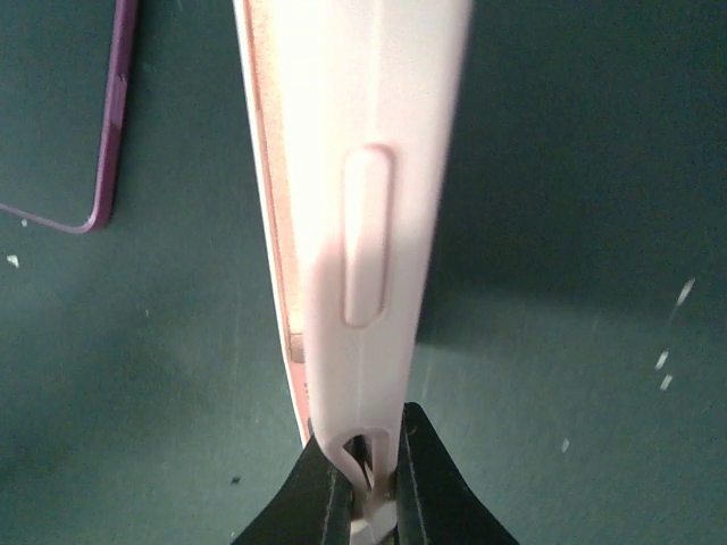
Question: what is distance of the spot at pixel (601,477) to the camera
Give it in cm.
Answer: 13.8

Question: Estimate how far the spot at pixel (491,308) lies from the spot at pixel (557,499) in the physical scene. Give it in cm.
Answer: 6.6

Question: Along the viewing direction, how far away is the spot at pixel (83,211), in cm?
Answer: 16.4

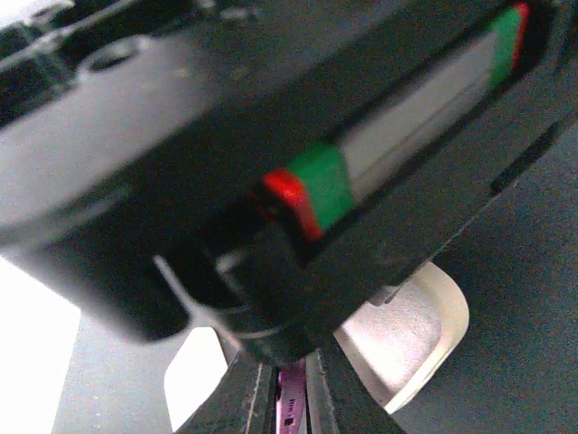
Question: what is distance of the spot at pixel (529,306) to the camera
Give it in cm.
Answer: 11.0

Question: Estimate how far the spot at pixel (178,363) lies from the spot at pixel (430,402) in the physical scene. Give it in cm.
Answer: 20.1

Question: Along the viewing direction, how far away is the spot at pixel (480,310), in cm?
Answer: 12.1

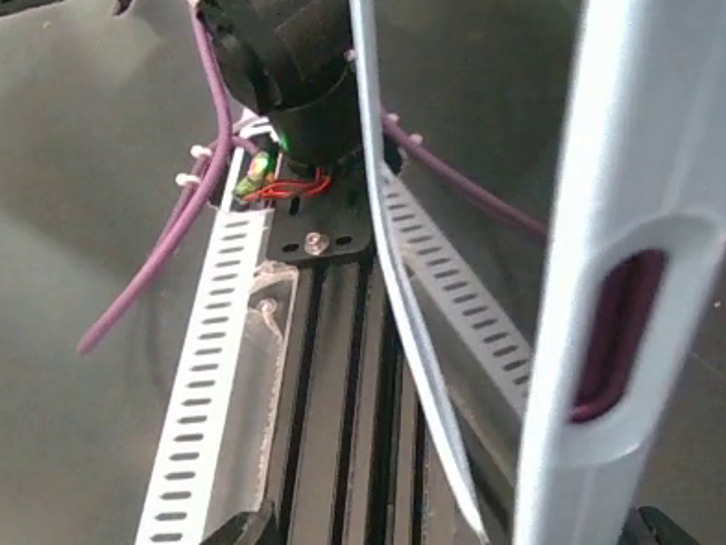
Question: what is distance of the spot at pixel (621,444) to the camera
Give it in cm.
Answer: 6.5

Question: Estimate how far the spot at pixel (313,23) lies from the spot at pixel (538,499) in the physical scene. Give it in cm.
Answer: 35.7

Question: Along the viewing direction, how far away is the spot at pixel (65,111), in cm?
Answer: 65.7

